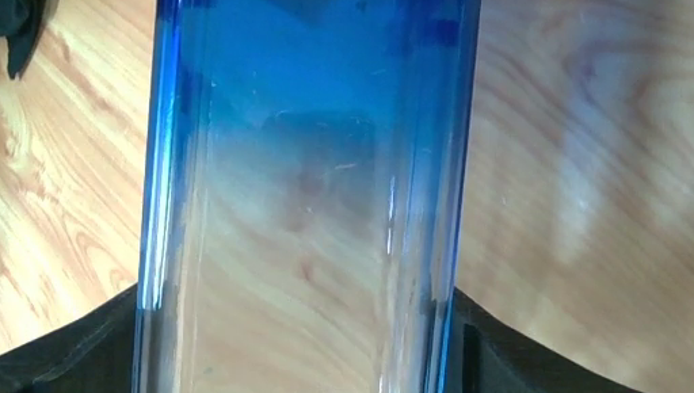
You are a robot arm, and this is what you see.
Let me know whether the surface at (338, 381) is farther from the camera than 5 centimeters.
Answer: Yes.
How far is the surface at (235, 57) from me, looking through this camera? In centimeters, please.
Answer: Roughly 11 centimeters.
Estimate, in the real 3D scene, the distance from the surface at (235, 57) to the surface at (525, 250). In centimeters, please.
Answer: Roughly 11 centimeters.
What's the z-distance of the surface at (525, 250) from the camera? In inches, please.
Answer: Roughly 7 inches.
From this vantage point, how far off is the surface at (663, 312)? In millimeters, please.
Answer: Roughly 158 millimeters.
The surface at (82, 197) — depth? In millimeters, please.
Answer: Roughly 343 millimeters.
